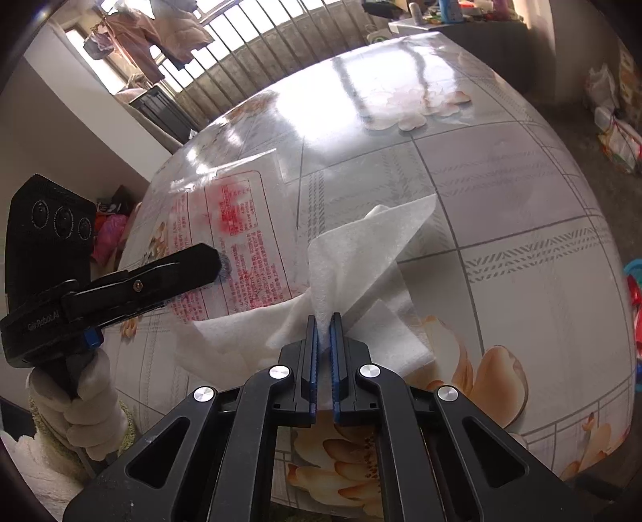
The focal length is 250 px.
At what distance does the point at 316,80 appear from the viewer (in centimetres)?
30.2

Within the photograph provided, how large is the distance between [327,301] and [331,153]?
14.0 centimetres

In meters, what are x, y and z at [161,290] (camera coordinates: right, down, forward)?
(-0.071, 0.011, 0.087)

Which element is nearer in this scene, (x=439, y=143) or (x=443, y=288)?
(x=443, y=288)

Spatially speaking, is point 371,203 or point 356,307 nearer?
point 356,307

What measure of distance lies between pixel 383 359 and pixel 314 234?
92 mm

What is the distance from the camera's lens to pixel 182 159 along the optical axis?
41.6cm

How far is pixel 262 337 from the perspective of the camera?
0.116m

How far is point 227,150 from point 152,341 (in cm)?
26.9

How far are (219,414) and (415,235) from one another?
4.87 inches

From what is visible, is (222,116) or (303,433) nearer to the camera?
(303,433)

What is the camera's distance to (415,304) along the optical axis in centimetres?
11.4

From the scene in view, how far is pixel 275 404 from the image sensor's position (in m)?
0.064

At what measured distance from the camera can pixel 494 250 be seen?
0.348 ft

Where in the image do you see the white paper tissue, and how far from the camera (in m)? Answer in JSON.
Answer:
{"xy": [361, 257], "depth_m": 0.118}

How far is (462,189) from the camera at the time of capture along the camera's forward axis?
0.129m

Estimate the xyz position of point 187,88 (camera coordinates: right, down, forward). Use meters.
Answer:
(-1.327, -1.652, 1.592)

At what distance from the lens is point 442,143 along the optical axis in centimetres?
15.0
